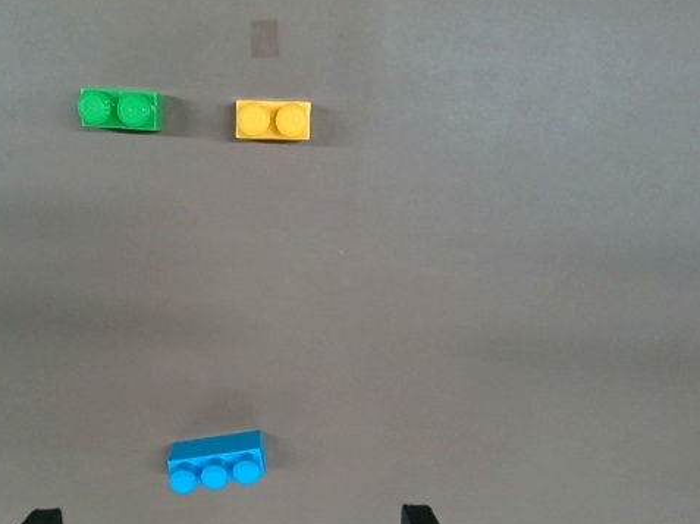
Can u tell how long the green brick at pixel (106, 107) is
[centimeters] Leave out the unit.
6.8

